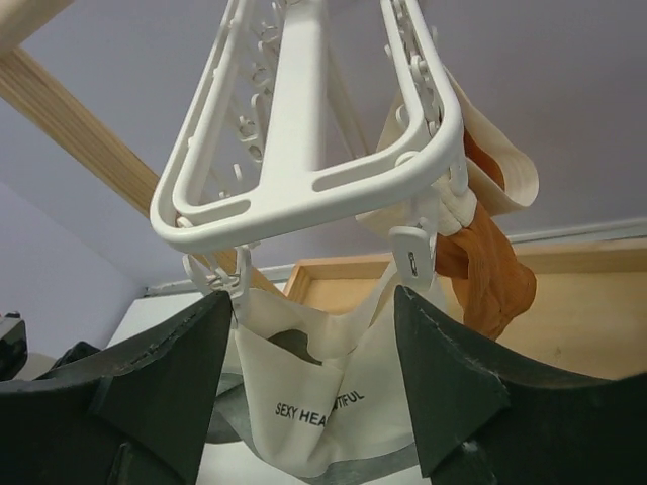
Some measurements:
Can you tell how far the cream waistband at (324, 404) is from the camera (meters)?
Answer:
About 0.27 m.
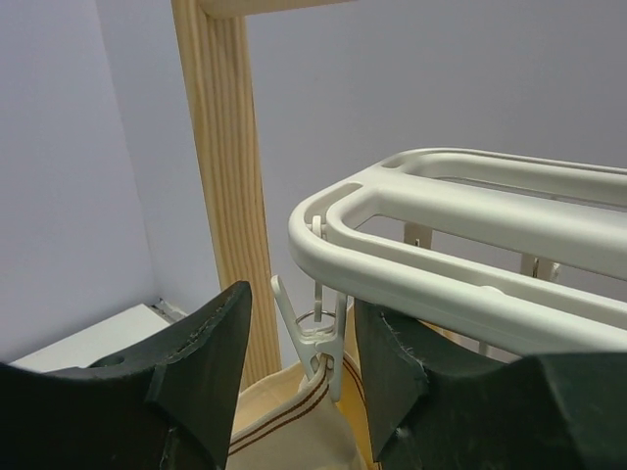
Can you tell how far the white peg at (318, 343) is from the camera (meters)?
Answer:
About 0.14 m.
